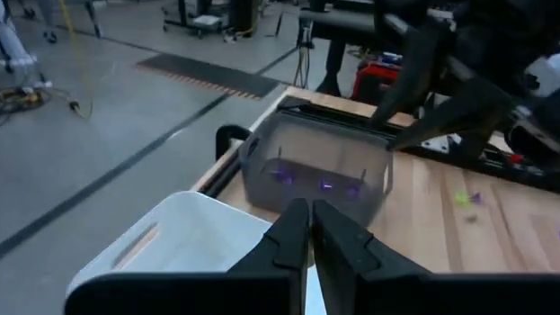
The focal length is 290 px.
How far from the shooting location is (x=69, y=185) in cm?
157.6

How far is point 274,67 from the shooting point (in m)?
3.313

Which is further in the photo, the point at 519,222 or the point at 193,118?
the point at 193,118

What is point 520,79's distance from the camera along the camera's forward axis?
0.641 feet

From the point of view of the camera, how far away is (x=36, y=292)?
3.633 ft

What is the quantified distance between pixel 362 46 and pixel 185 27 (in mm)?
3868

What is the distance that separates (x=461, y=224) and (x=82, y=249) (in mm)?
1453

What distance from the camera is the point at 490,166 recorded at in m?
0.514

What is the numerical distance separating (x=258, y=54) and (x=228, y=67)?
613 millimetres

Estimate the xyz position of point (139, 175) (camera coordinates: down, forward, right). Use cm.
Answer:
(10.6, 168.3, -80.9)

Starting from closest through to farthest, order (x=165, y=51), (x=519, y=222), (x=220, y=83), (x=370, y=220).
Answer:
(x=370, y=220)
(x=519, y=222)
(x=220, y=83)
(x=165, y=51)

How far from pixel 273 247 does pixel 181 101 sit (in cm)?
258.3

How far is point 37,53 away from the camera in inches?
118.77

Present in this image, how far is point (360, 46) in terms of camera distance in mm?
852

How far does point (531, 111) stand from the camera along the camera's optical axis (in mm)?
186

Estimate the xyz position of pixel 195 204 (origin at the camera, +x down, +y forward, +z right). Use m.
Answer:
(0.050, 0.307, -0.089)

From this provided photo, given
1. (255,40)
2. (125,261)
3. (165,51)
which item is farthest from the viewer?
(255,40)

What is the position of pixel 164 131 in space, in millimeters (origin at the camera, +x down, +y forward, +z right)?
(-182, 2075, -823)

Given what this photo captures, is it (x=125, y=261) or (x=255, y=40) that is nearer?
(x=125, y=261)

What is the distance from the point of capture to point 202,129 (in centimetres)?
214.3

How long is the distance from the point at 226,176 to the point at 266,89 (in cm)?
247.3

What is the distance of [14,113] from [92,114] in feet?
1.656
